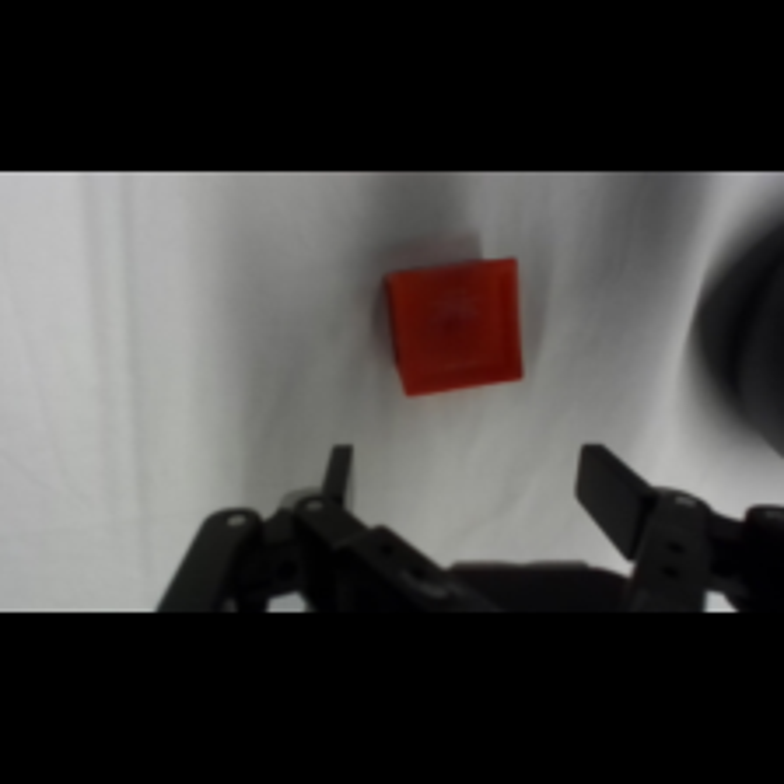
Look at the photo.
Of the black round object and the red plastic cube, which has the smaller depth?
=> The red plastic cube.
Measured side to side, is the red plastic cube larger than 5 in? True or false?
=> False
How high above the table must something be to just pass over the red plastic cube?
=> It reaches 2.1 in.
